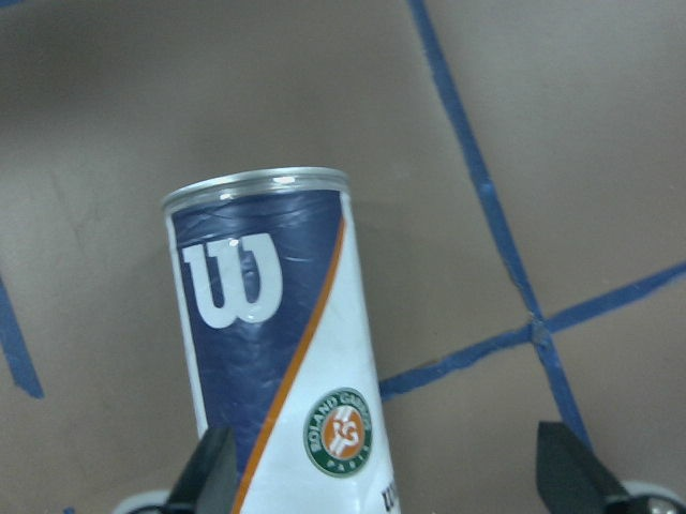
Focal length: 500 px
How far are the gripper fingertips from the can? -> 4.5 centimeters
